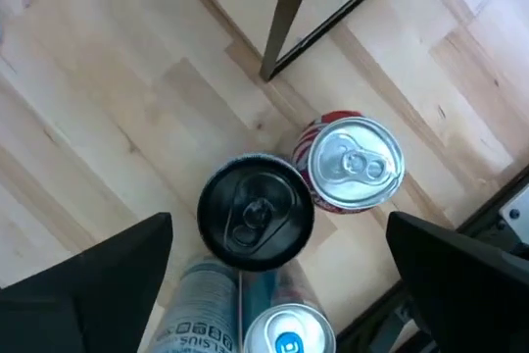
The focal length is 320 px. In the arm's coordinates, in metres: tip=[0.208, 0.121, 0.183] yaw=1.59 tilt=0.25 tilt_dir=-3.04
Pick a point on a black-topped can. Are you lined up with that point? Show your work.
Black-topped can: at (256, 210)
Going straight down, the gripper lands at: (281, 204)
Error right in the image ≈ -0.012 m
Error up in the image ≈ -0.003 m
Image right, in the arm's axes = (cos(yaw), sin(yaw)) = (cos(1.59), sin(1.59)) = (-0.019, 1.000)
Image up, in the arm's axes = (-sin(yaw), cos(yaw)) = (-1.000, -0.019)
Move = error right × image right + error up × image up = -0.012 × (-0.019, 1.000) + (-0.003) × (-1.000, -0.019) = (0.003, -0.012) m
Goal = tip + move = (0.208, 0.121) + (0.003, -0.012) = (0.211, 0.109) m
Length of the move = √(0.003² + (-0.012)²) = 0.012 m
Lined up (within 0.02 m)? 0.012 < 0.02, so yes
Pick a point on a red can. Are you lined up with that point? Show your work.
Red can: at (356, 163)
Going straight down, the gripper lands at: (281, 204)
Error right in the image ≈ 0.042 m
Error up in the image ≈ 0.016 m
Image right, in the arm's axes = (cos(yaw), sin(yaw)) = (cos(1.59), sin(1.59)) = (-0.019, 1.000)
Image up, in the arm's axes = (-sin(yaw), cos(yaw)) = (-1.000, -0.019)
Move = error right × image right + error up × image up = 0.042 × (-0.019, 1.000) + 0.016 × (-1.000, -0.019) = (-0.017, 0.042) m
Goal = tip + move = (0.208, 0.121) + (-0.017, 0.042) = (0.191, 0.163) m
Length of the move = √((-0.017)² + 0.042²) = 0.045 m
Lined up (within 0.02 m)? 0.045 ≥ 0.02, so no
